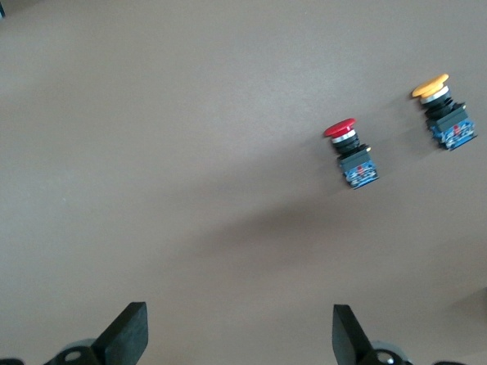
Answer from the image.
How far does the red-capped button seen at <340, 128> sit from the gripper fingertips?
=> About 0.259 m straight-line.
